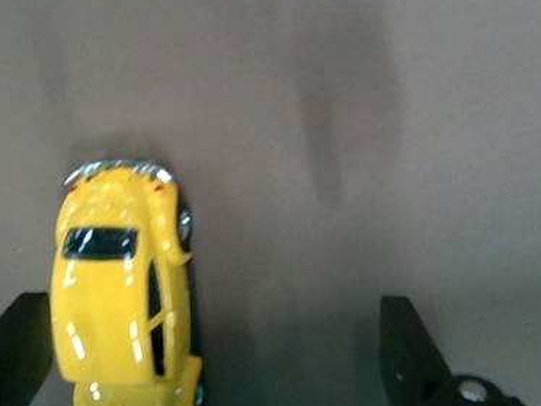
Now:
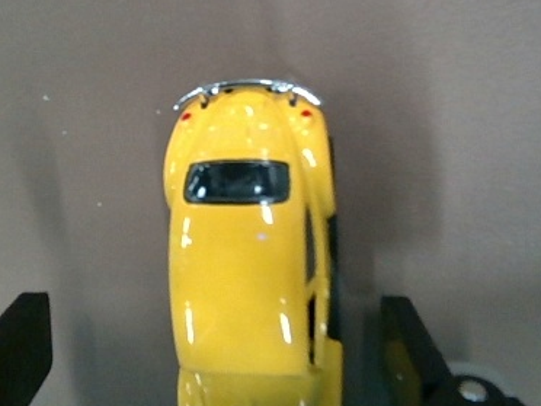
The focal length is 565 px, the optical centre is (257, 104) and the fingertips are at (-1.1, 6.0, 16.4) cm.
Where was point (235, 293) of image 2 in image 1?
[99, 325]
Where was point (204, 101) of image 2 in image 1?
[88, 176]
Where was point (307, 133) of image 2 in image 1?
[160, 203]
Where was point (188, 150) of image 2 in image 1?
[69, 217]
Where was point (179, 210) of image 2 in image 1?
[59, 262]
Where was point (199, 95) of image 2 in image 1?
[86, 172]
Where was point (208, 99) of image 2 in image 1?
[91, 175]
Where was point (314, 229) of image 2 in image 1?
[159, 275]
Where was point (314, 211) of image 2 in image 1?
[160, 262]
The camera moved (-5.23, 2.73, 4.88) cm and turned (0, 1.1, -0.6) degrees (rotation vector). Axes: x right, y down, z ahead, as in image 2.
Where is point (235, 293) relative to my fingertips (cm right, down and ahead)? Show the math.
In image 1: (99, 325)
Lens distortion: small
With the camera's turn undone = (99, 325) rotated by (0, -1.1, 0.6) degrees = (85, 325)
Shift in x = 85 - 235 = -150 px
Pixels from centre = 85 - 257 = -172 px
Depth = (focal length * move right - pixels from centre * move ahead) / shift = (565 * (-5.23) - (-172) * 4.88) / (-150) = (-2954.95 - (-839.36)) / (-150) = -2115.59 / (-150) = 14.1 cm
Right of the camera = (x - centre x) * depth / focal length = (235 - 257) * 14.1 / 565 = -0.5 cm
Down from the camera = (y - centre y) * depth / focal length = (293 - 104) * 14.1 / 565 = 4.7 cm
From the fingertips = (right, down, depth) - fingertips = (-0.5, 4.7, 14.1) - (-1.1, 6.0, 16.4) = (0.6, -1.3, -2.3) cm
Between the fingers? maybe
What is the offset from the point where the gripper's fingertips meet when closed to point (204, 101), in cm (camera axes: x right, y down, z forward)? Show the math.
In image 1: (88, 176)
Lens distortion: small
With the camera's turn undone = (88, 176) rotated by (0, -1.1, 0.6) degrees = (75, 175)
Shift in x = 75 - 204 = -129 px
Pixels from centre = 75 - 257 = -182 px
Depth = (focal length * move right - pixels from centre * move ahead) / shift = (565 * (-5.23) - (-182) * 4.88) / (-129) = (-2954.95 - (-888.16)) / (-129) = -2066.79 / (-129) = 16.0 cm
Right of the camera = (x - centre x) * depth / focal length = (204 - 257) * 16.0 / 565 = -1.5 cm
Down from the camera = (y - centre y) * depth / focal length = (101 - 104) * 16.0 / 565 = -0.1 cm
From the fingertips = (right, down, depth) - fingertips = (-1.5, -0.1, 16.0) - (-1.1, 6.0, 16.4) = (-0.4, -6.1, -0.4) cm
Between the fingers? no
